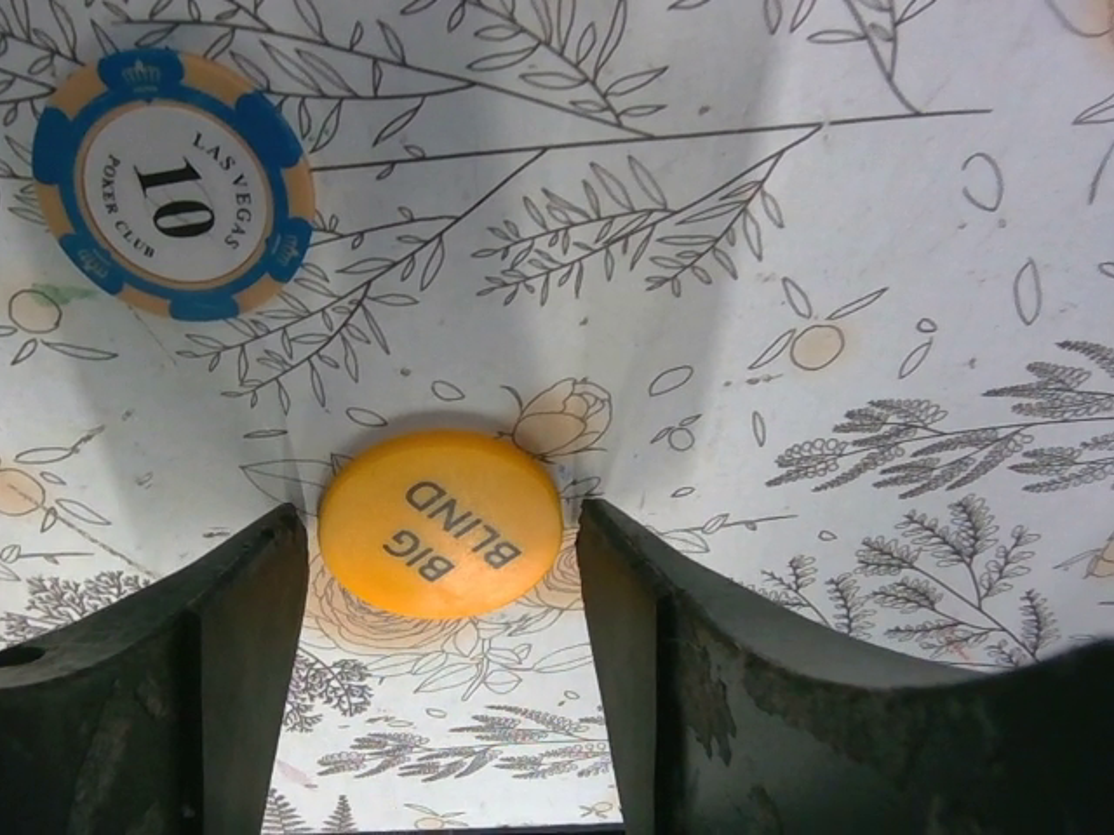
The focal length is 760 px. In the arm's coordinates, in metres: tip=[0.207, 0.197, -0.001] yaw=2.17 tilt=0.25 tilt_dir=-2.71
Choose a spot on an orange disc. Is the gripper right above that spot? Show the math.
Orange disc: pixel (441, 508)
Where the gripper would land: (441, 518)
Gap right in the image: about 0.000 m
Gap up in the image: about 0.006 m
Image right, in the arm's axes = (cos(yaw), sin(yaw)) = (cos(2.17), sin(2.17)) = (-0.564, 0.826)
Image up, in the arm's axes = (-sin(yaw), cos(yaw)) = (-0.826, -0.564)
Move = gap right * image right + gap up * image up = 0.000 * (-0.564, 0.826) + 0.006 * (-0.826, -0.564) = (-0.005, -0.003) m
Target = tip + move = (0.207, 0.197) + (-0.005, -0.003) = (0.202, 0.194) m
Distance to move = sqrt((-0.005)^2 + (-0.003)^2) = 0.006 m
Lined up (within 0.02 m)? 0.006 < 0.02, so yes
